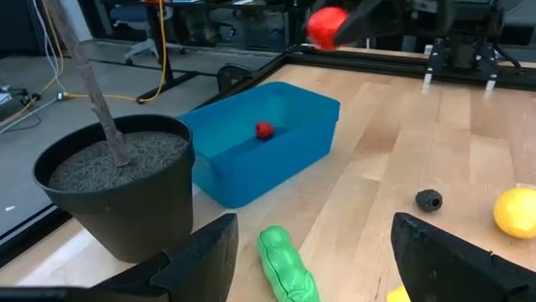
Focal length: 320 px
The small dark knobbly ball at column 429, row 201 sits 31cm from the camera.
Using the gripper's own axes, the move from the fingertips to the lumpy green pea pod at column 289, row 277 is 1cm to the left, 9cm down and 10cm forward.
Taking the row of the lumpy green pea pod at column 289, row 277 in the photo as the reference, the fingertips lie above it.
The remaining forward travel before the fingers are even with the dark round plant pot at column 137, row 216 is 12cm.
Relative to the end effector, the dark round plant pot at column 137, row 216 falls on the left.
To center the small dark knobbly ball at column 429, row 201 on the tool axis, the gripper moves 13cm to the right and 7cm down.
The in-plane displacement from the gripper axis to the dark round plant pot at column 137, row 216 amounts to 12cm to the left and 6cm down.
